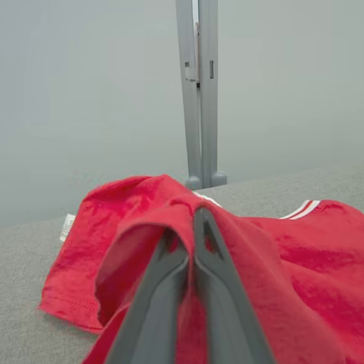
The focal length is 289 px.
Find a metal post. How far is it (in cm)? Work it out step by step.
Position in the image: (198, 94)
Endpoints: (182, 94), (217, 92)
Size in the image = √((217 - 182)² + (94 - 92)²) = 35 px
True size ≈ 7.7 cm
Distance = focal length × true size / size in the image = 289 × 7.7 / 35 = 63.6 cm
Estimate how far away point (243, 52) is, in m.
0.594
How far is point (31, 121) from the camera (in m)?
0.573
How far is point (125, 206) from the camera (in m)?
0.272
